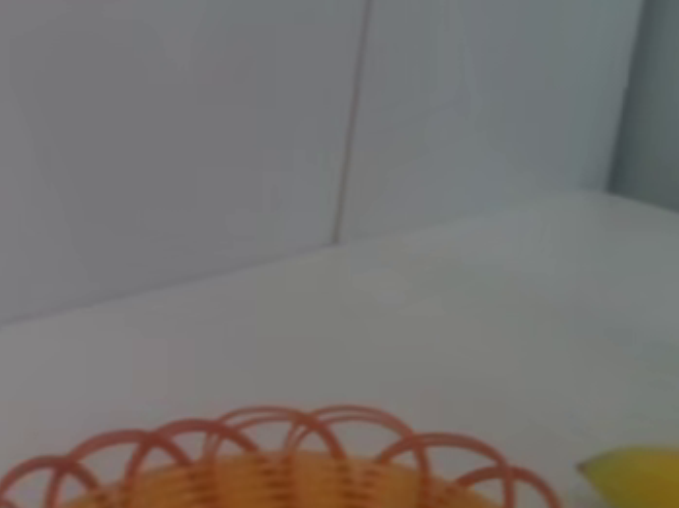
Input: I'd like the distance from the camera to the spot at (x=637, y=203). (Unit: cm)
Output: Around 95.8 centimetres.
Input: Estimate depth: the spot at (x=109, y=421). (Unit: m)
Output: 0.466 metres, roughly.
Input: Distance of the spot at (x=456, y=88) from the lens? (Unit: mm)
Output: Depth: 784 millimetres.
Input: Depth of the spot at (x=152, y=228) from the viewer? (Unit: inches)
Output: Its depth is about 23.5 inches.
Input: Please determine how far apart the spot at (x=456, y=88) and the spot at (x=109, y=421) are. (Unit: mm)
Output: It's about 399 millimetres.
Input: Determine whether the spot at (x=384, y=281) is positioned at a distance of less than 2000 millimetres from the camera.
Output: Yep
